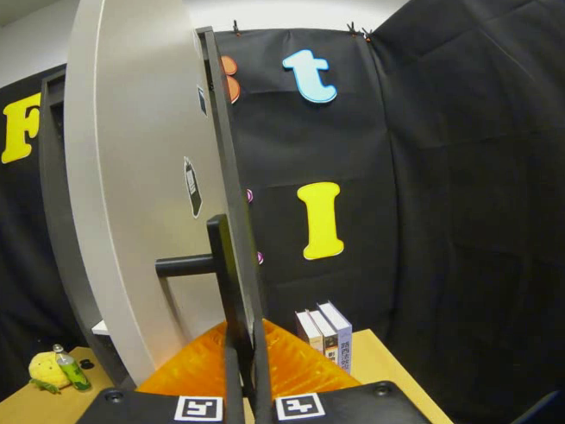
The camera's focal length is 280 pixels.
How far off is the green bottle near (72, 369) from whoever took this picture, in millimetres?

Approximately 476 mm.

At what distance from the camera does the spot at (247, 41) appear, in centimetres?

Roughly 83.1 cm from the viewpoint.

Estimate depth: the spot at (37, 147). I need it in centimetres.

71.3 cm, roughly.

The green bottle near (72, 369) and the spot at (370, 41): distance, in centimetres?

The distance is about 160.2 cm.

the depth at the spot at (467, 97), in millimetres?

602 mm or so.

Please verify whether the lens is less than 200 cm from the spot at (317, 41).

yes

